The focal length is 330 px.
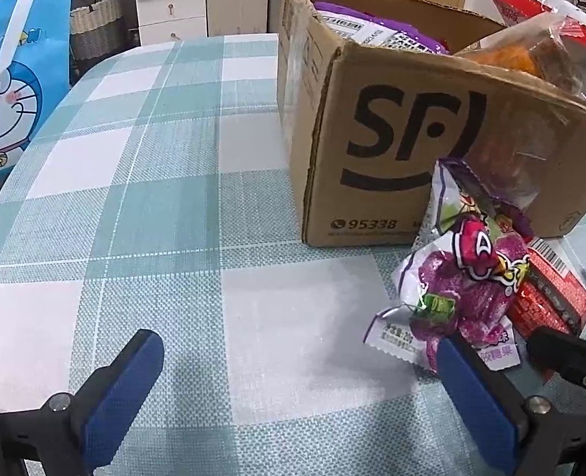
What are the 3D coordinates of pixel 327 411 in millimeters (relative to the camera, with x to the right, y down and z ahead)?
(17, 85, 143)

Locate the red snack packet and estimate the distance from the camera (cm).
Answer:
[552,294], 14.9 cm

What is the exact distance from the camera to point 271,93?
350 mm

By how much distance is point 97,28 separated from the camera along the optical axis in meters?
1.526

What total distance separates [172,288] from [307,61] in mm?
149

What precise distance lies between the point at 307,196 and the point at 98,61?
7.732 feet

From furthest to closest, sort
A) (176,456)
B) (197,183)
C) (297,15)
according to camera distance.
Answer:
1. (197,183)
2. (297,15)
3. (176,456)

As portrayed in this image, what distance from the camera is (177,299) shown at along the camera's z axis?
179 millimetres

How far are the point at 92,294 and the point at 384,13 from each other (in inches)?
13.11

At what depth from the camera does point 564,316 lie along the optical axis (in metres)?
0.139

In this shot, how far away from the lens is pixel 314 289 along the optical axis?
0.189 metres

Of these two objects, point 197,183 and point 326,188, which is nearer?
point 326,188

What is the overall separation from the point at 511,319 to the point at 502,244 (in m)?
0.050

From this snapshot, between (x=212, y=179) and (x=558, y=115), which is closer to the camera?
(x=558, y=115)

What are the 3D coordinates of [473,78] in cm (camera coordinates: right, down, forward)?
(7.8, -6.9, 11.4)

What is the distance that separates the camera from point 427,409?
143 mm

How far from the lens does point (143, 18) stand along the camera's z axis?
162.5cm

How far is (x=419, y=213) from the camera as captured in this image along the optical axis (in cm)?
18.4
